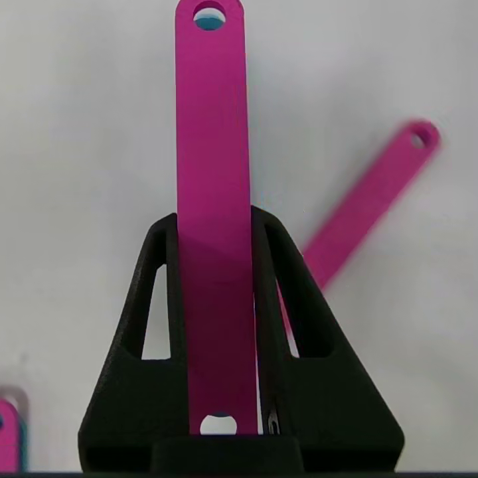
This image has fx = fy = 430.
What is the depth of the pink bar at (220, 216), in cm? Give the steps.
True size ≈ 2.0 cm
Endpoints: (177, 218), (251, 215)
Size in pixels = √((251 - 177)² + (218 - 215)²) = 74 px
Distance = focal length · true size / size in pixels = 430 · 2.0 / 74 = 11.6 cm
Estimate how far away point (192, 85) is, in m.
0.12
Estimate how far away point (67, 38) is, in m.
0.22
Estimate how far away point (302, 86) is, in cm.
20.3
